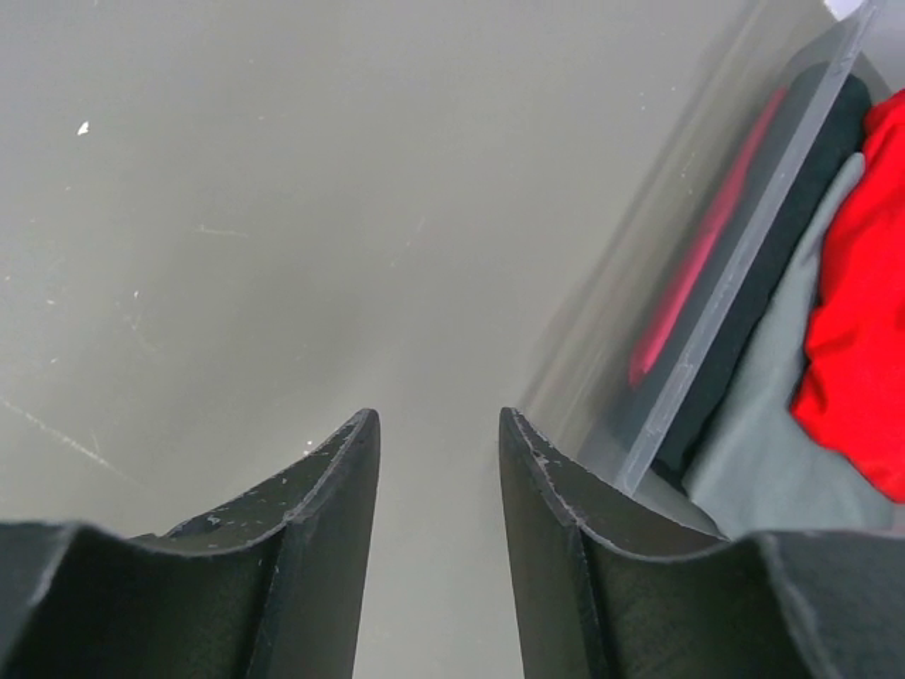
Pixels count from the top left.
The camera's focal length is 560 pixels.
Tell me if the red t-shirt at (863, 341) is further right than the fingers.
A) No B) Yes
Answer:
B) Yes
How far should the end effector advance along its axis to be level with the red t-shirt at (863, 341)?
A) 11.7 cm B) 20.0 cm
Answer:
A) 11.7 cm
